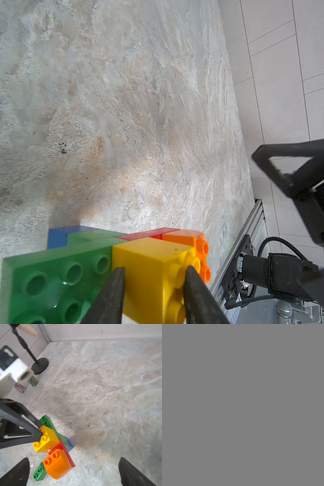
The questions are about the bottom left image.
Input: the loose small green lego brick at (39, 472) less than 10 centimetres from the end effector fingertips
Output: No
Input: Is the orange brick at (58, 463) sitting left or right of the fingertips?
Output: Left
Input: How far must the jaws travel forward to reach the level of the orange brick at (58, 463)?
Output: Roughly 32 millimetres
